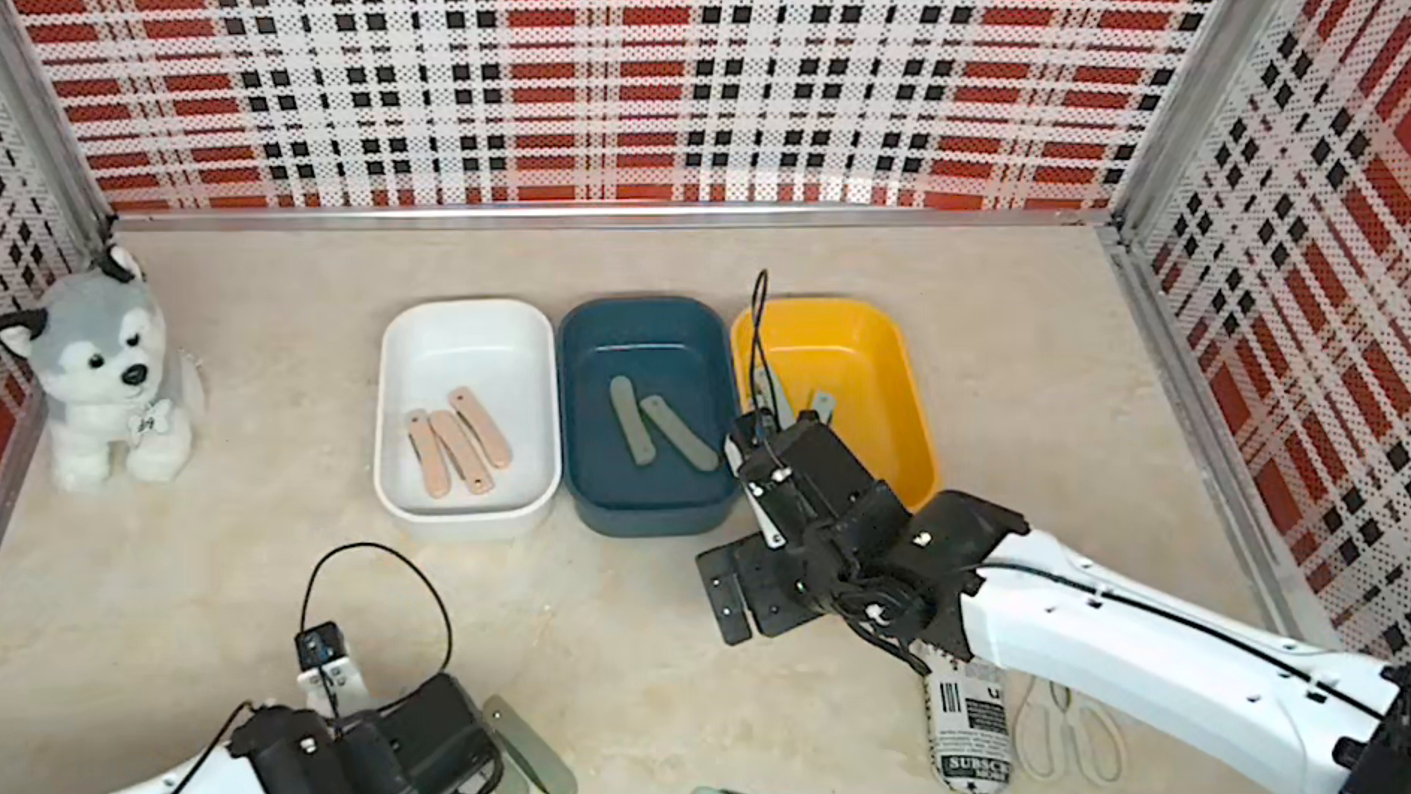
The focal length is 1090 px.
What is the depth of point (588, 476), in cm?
101.3
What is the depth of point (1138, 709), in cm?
51.8
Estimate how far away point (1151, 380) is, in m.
1.099
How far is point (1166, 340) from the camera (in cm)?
118.5
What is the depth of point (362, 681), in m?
0.777
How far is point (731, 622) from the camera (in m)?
0.774
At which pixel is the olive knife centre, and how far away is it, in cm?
(624, 394), 107.6 cm
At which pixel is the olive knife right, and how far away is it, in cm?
(701, 455), 103.2 cm
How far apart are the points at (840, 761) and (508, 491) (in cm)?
37.4
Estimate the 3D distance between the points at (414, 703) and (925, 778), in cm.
43.4
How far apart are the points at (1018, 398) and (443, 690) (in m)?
0.697
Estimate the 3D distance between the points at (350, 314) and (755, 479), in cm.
61.3
